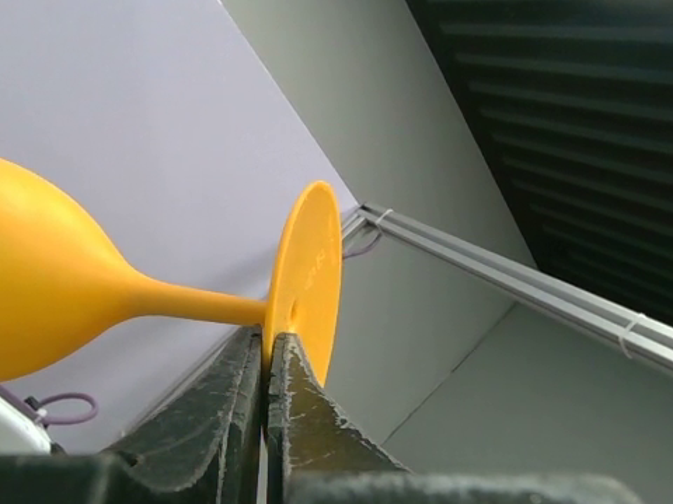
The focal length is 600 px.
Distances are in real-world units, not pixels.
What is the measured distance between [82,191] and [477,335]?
2.810 meters

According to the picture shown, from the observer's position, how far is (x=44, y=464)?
1.27 inches

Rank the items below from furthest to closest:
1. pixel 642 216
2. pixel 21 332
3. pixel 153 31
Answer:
pixel 642 216
pixel 153 31
pixel 21 332

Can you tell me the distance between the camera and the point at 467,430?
117.90 inches

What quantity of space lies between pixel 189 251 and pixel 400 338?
2.229m

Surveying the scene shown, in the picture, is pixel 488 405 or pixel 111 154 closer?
pixel 111 154

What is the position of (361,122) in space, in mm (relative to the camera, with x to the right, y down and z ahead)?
(96, -532, 2468)

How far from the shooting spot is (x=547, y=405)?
9.511 ft

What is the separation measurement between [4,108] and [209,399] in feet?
2.384

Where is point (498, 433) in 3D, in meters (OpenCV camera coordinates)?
(0.758, 0.856, 2.901)

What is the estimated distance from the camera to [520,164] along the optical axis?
2836mm

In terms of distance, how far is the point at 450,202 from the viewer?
2867 millimetres

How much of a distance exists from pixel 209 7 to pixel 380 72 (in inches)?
69.91

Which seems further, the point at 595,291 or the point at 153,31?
the point at 595,291

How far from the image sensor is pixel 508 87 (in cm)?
248.8

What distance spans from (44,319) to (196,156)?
689mm

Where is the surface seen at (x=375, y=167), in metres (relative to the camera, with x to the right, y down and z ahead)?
(0.158, -0.361, 2.568)

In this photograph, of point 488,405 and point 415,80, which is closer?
point 415,80

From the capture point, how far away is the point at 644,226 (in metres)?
2.544

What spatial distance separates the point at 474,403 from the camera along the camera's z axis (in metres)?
3.089

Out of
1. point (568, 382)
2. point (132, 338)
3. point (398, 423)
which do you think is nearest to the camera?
point (132, 338)

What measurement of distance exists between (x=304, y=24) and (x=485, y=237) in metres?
1.434

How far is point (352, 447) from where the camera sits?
79mm
